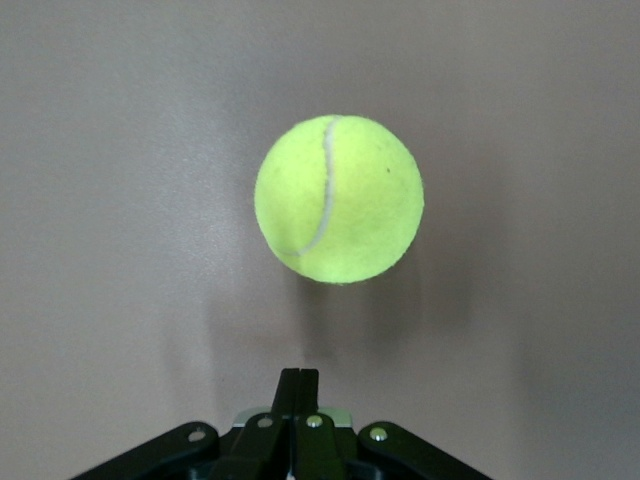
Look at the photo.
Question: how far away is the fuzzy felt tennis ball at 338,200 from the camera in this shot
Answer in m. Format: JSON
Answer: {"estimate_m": 0.121}

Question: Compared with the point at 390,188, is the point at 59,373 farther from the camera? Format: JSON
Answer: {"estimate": true}

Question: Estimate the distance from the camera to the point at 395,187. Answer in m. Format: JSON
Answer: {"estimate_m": 0.125}

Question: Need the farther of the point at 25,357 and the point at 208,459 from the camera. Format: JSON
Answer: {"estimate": "point at 25,357"}

